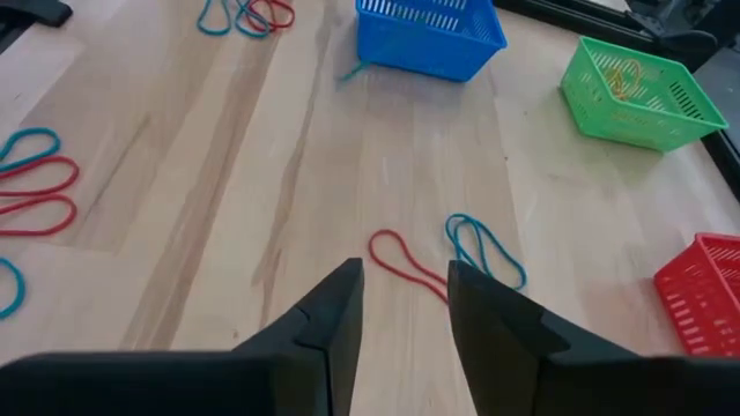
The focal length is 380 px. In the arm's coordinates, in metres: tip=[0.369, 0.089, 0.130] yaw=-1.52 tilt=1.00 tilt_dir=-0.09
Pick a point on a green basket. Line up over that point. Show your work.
Green basket: pixel (666, 114)
Where the gripper would land: (342, 376)
Gap right in the image ≈ 0.312 m
Gap up in the image ≈ 0.249 m
Image right, in the arm's axes = (cos(yaw), sin(yaw)) = (cos(-1.52), sin(-1.52)) = (0.051, -0.999)
Image up, in the arm's axes = (-sin(yaw), cos(yaw)) = (0.999, 0.051)
Move = gap right × image right + gap up × image up = 0.312 × (0.051, -0.999) + 0.249 × (0.999, 0.051) = (0.265, -0.299) m
Goal = tip + move = (0.369, 0.089) + (0.265, -0.299) = (0.634, -0.210) m
Distance to move = √(0.265² + (-0.299)²) = 0.400 m
Lined up before the move (within 0.02 m)? 0.400 ≥ 0.02, so no
